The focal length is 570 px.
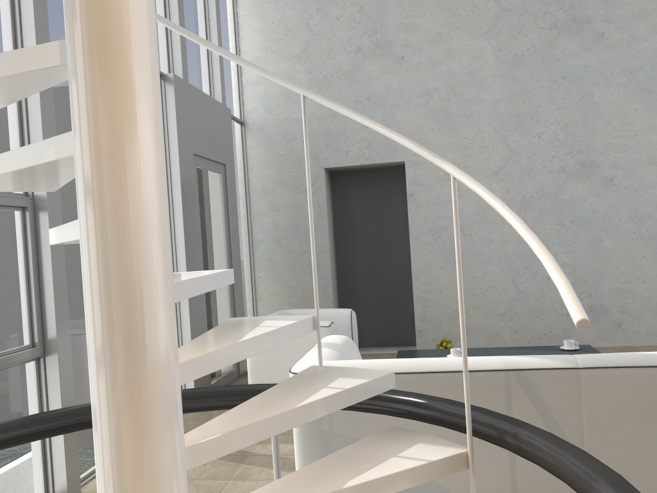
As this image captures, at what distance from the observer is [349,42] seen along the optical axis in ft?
20.7

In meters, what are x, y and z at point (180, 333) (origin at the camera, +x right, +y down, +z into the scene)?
(-1.19, 0.70, 4.56)

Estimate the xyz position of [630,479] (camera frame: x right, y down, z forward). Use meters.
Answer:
(1.27, 0.98, 2.40)

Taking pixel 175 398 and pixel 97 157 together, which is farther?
pixel 175 398

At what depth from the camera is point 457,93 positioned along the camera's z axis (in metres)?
6.11

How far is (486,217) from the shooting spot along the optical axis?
20.0 ft

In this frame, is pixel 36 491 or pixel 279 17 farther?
pixel 279 17

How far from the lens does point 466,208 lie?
6.12m

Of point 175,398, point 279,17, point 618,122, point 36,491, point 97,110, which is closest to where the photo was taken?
point 97,110

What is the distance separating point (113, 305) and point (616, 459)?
2199 millimetres

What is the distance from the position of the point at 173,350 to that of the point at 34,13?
245cm

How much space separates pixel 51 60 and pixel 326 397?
1.21 m

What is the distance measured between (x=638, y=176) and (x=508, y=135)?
1.37 meters

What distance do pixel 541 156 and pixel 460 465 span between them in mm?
4860

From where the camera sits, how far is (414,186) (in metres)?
6.21

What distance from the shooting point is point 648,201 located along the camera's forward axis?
5814 mm

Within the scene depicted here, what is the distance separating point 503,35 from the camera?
6.02 meters

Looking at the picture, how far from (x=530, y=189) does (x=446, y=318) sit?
5.37ft

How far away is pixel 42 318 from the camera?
9.68 ft

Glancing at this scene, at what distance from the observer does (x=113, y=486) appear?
124cm

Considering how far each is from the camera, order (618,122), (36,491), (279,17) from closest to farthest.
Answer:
(36,491)
(618,122)
(279,17)

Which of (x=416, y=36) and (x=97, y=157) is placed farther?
(x=416, y=36)

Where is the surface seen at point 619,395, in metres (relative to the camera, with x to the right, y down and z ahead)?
(1.23, 0.63, 2.40)
